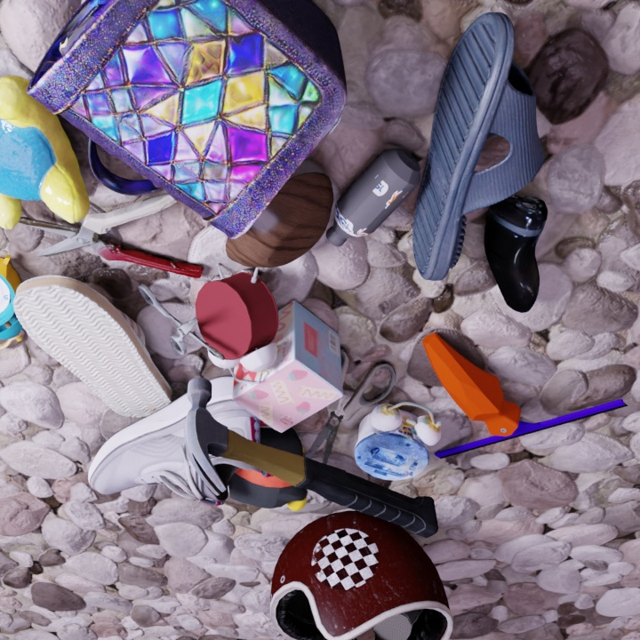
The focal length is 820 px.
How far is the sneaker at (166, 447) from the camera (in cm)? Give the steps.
Opposite edges: (87, 482), (232, 380)
Physical span parallel to the image plane ~ 21.1 cm
Span in the image = sqrt((232 - 87)**2 + (482 - 380)**2) = 177 px
Depth = focal length * physical span / span in the image = 820 * 21.1 / 177 = 97.8 cm
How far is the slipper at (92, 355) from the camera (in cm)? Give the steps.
Opposite edges: (23, 281), (167, 405)
Physical span parallel to the image plane ~ 21.4 cm
Span in the image = sqrt((167 - 23)**2 + (405 - 281)**2) = 190 px
Depth = focal length * physical span / span in the image = 820 * 21.4 / 190 = 92.4 cm
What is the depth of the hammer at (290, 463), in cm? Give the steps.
Opposite edges: (186, 394), (437, 525)
Physical span parallel to the image plane ~ 30.2 cm
Span in the image = sqrt((437 - 186)**2 + (525 - 394)**2) = 283 px
Depth = focal length * physical span / span in the image = 820 * 30.2 / 283 = 87.5 cm
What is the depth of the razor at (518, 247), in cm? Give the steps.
Opposite edges: (528, 195), (515, 311)
Physical span parallel to the image plane ~ 11.4 cm
Span in the image = sqrt((528 - 515)**2 + (311 - 195)**2) = 117 px
Depth = focal length * physical span / span in the image = 820 * 11.4 / 117 = 79.9 cm
